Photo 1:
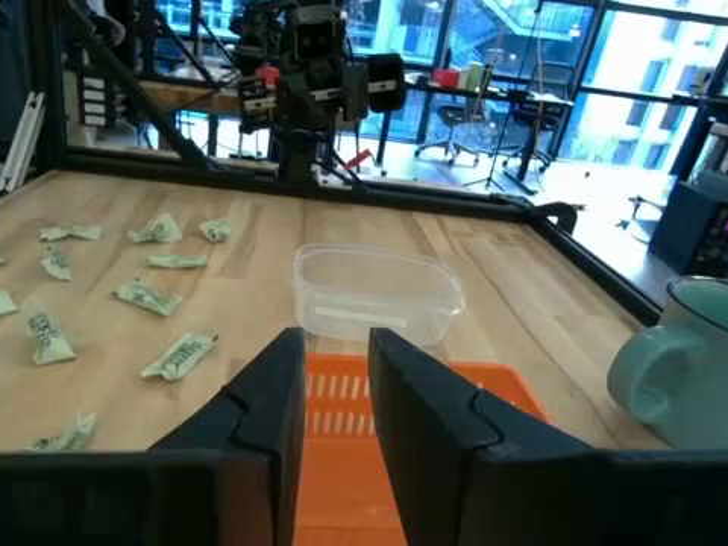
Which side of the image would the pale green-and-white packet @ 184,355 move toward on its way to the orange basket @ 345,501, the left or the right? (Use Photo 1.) right
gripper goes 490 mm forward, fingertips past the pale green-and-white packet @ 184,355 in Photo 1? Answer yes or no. Yes.
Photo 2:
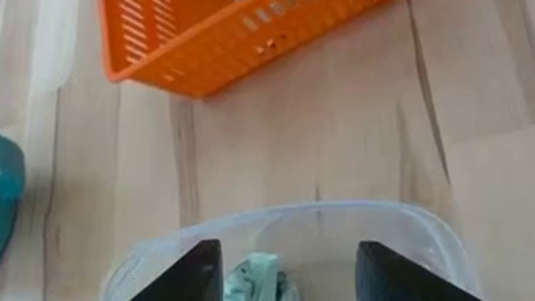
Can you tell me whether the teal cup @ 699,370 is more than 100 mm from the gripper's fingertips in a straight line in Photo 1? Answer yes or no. Yes.
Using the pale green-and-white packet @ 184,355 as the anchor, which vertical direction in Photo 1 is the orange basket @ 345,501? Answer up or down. down
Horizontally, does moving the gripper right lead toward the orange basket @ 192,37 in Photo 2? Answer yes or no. No.
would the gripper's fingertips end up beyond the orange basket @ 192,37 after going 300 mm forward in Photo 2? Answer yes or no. Yes.
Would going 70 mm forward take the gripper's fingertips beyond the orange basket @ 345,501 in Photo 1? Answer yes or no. No.
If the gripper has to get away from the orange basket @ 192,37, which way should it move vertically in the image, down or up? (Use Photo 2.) down
